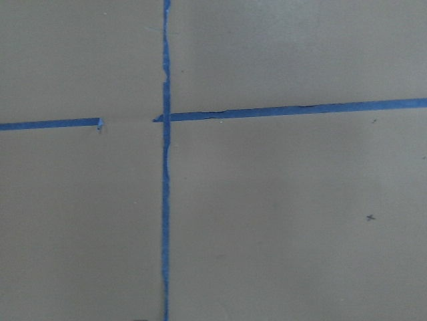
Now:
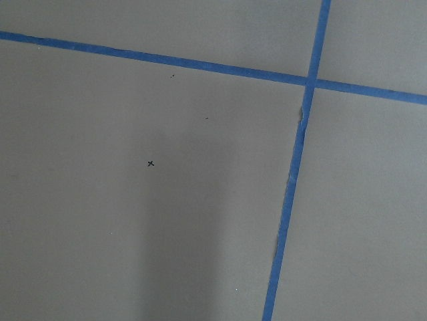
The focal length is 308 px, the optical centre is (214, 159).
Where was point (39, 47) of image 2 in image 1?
[220, 121]
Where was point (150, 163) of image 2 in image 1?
[369, 217]
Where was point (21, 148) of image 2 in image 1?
[223, 225]
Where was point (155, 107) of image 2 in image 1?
[360, 157]
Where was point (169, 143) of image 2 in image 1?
[386, 192]
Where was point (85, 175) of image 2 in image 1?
[299, 242]
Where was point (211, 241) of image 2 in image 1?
out of view
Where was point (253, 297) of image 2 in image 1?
out of view
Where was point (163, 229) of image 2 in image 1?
[401, 286]
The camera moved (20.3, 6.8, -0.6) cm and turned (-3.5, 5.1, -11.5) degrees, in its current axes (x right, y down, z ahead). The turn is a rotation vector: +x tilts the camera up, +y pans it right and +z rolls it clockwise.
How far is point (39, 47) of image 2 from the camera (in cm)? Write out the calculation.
Match in image 1: (220, 121)
Lens distortion: small
Without the rotation = (220, 121) rotated by (3.5, -5.1, 11.5) degrees = (202, 101)
Shift in x = 202 - 39 = 163 px
Pixels from centre = 202 - 214 = -12 px
Depth = (focal length × move right - pixels from centre × move ahead) / shift = (308 × 20.3 - (-12) × (-0.6)) / 163 = (6252.4 - 7.2) / 163 = 6245.2 / 163 = 38.3 cm
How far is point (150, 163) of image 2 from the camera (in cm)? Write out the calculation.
Match in image 1: (369, 217)
Lens distortion: small
Without the rotation = (369, 217) rotated by (3.5, -5.1, 11.5) degrees = (323, 222)
Shift in x = 323 - 150 = 173 px
Pixels from centre = 323 - 214 = 109 px
Depth = (focal length × move right - pixels from centre × move ahead) / shift = (308 × 20.3 - 109 × (-0.6)) / 173 = (6252.4 - (-65.4)) / 173 = 6317.8 / 173 = 36.5 cm
